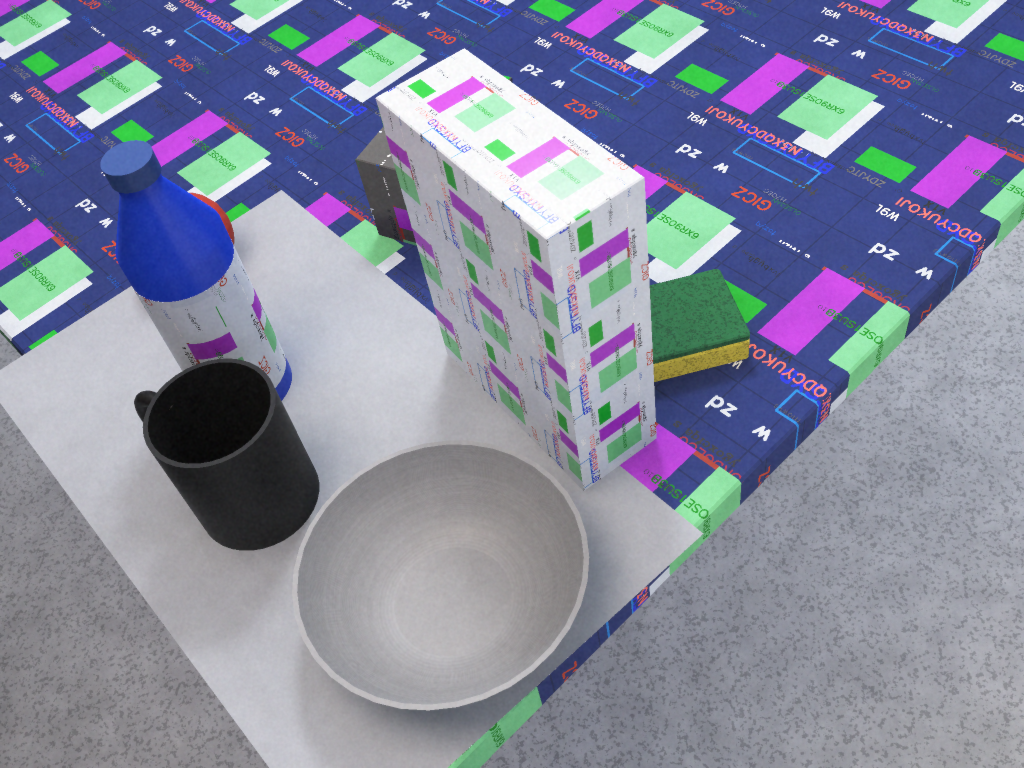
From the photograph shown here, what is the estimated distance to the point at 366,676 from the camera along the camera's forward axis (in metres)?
0.59

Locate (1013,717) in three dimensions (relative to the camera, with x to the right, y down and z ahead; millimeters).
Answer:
(636, 423, 1367)

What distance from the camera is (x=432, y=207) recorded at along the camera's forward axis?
24.06 inches

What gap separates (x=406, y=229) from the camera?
0.82m

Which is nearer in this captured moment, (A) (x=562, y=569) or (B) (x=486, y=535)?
(A) (x=562, y=569)

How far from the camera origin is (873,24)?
92.6 cm

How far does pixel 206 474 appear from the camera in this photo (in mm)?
613

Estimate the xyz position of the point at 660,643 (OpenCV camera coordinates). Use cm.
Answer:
(20.5, 35.9, 149.0)

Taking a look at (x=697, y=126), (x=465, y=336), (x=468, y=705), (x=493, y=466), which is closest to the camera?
(x=468, y=705)

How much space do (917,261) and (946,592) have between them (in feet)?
2.86

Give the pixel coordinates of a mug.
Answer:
(213, 427)

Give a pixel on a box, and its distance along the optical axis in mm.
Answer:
(530,260), 534 mm

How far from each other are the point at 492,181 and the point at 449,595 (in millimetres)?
251

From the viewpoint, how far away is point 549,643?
1.896ft

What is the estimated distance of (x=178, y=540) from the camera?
27.29 inches

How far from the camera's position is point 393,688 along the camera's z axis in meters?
0.59

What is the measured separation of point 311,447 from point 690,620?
3.003ft

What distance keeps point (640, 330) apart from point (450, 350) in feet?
0.61
